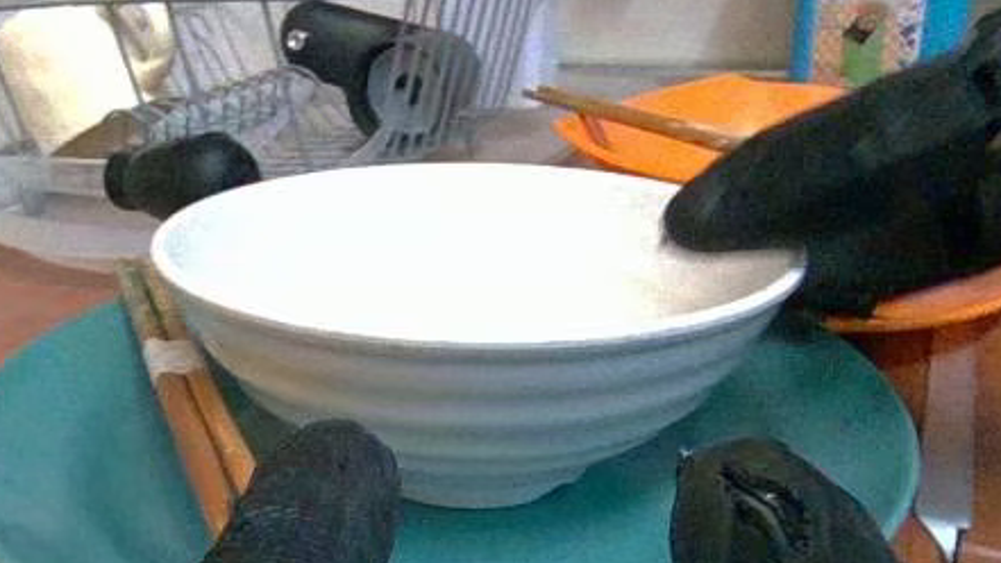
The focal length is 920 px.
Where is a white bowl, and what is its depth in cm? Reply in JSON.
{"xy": [387, 282], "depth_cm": 29.2}
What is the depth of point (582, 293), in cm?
28.1
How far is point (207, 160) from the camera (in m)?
0.414
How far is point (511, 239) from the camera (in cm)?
29.9
